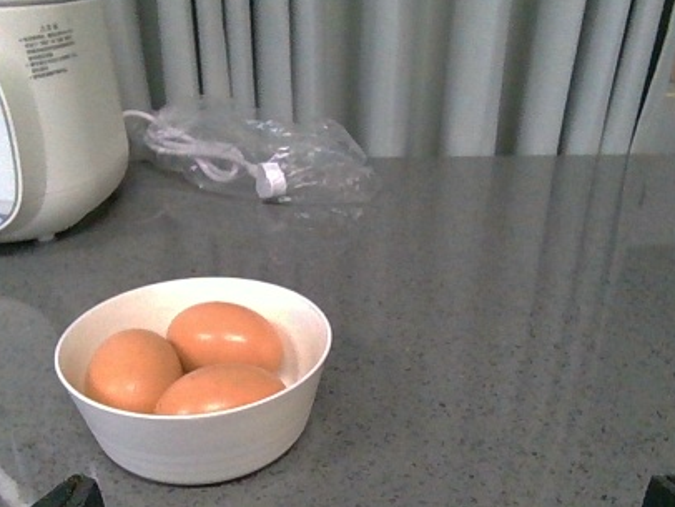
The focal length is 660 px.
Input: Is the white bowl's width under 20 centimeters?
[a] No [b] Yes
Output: [b]
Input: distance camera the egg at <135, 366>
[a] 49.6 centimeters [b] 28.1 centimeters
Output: [b]
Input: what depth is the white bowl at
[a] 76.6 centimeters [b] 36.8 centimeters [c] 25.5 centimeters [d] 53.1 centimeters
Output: [c]
